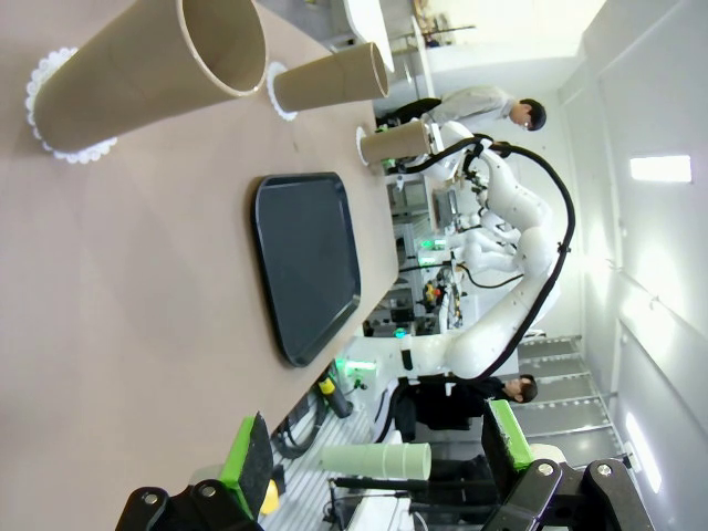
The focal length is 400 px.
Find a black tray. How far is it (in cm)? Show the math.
Position in the image: (305, 246)
Endpoints: (293, 175), (323, 346)
Apparent size = √((323 - 293)² + (346 - 175)²) = 174 px
Real size ≈ 26.3 cm
Depth = focal length · real size / apparent size = 400 · 26.3 / 174 = 60.5 cm
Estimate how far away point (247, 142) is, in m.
0.483
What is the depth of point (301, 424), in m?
0.839
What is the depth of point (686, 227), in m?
2.002
